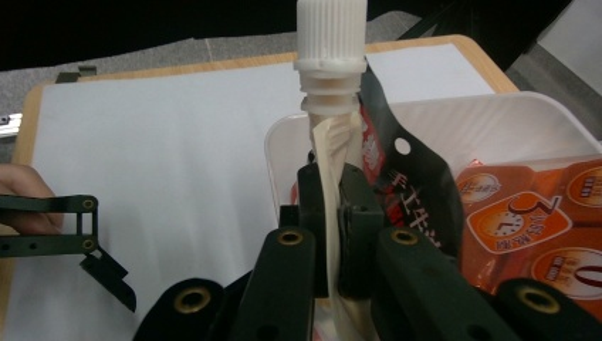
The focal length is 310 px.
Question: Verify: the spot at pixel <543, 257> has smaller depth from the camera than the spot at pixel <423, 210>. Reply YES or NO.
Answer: NO

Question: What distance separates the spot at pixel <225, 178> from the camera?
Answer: 27.9 centimeters

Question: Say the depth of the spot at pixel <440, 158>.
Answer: 12.0 centimeters

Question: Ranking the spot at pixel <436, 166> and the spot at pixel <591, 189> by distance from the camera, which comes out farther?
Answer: the spot at pixel <591, 189>

